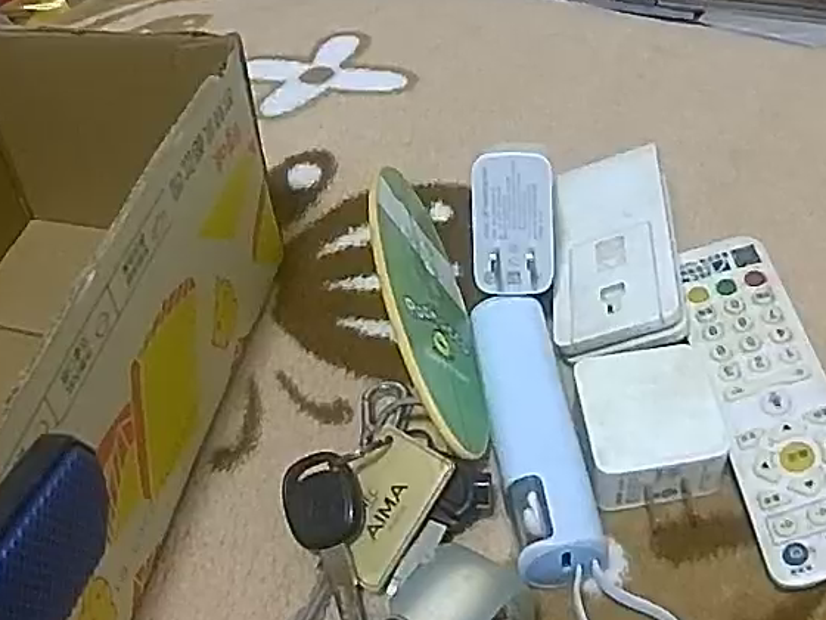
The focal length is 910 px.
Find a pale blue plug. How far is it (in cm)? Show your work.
Location: (512, 219)
Edge pixels: (512, 150), (515, 295)
Size in the image = √((515 − 512)² + (295 − 150)²) = 145 px
Physical size ≈ 5.2 cm
Distance from the camera = focal length × physical size ÷ size in the image = 910 × 5.2 ÷ 145 = 32.6 cm
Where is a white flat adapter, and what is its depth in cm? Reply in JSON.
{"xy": [618, 248], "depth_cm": 34.5}
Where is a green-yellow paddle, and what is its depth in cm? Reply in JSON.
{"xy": [427, 315], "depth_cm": 32.0}
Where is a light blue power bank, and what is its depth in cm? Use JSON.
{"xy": [534, 448], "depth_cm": 27.7}
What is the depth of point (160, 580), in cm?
26.7
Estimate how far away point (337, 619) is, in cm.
25.6
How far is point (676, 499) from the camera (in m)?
0.281
